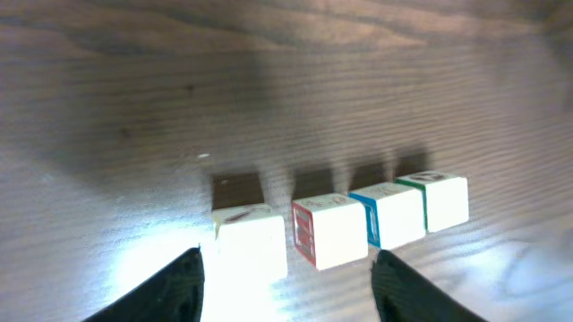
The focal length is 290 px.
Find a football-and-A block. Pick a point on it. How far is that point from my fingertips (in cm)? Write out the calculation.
Where the fingertips would meet: at (285, 264), depth ≈ 9.5 cm
Football-and-A block: at (249, 226), depth ≈ 13.0 cm
Forward = object depth - fingertip depth = 13.0 - 9.5 = 3.5 cm
Right of the fingertips ≈ -1.6 cm
Down from the fingertips ≈ -0.5 cm
Distance = sqrt(forward^2 + right^2 + down^2) = sqrt(3.5^2 + (-1.6)^2 + (-0.5)^2) = 3.9 cm
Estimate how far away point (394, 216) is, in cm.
16.1
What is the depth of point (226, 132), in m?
0.154
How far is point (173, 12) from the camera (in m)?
0.141
